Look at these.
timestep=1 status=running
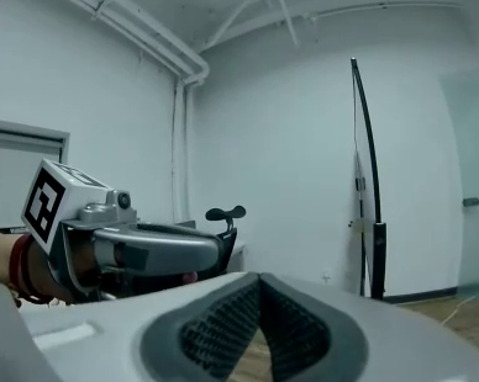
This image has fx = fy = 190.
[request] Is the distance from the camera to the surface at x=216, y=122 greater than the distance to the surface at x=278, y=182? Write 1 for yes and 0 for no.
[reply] 1
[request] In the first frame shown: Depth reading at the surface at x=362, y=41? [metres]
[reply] About 1.49m
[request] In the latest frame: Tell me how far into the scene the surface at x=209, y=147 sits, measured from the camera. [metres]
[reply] About 2.40m
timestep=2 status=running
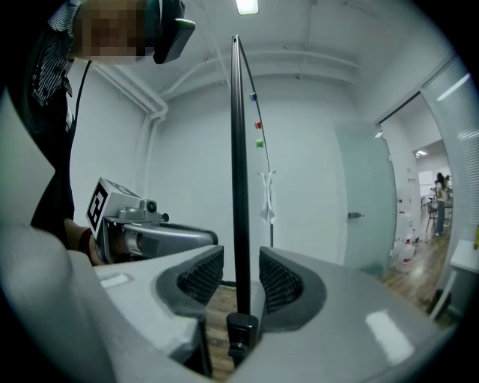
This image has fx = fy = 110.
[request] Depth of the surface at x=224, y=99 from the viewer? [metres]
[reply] About 1.64m
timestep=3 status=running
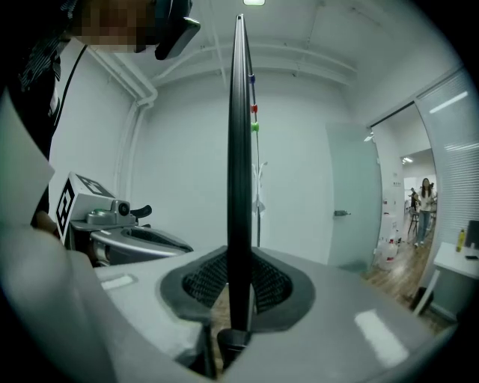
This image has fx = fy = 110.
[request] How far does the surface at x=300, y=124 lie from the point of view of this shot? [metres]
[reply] About 1.39m
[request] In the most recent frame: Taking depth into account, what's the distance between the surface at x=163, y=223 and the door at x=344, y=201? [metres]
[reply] About 2.65m
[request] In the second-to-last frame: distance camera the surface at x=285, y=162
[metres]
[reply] About 1.40m
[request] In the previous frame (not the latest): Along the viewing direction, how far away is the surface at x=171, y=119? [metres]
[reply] About 1.82m
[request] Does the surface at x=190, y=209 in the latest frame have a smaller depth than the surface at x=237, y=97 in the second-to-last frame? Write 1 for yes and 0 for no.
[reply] 0
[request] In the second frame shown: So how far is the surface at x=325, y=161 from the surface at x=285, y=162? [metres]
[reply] About 0.58m
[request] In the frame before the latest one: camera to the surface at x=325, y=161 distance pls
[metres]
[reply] About 1.29m
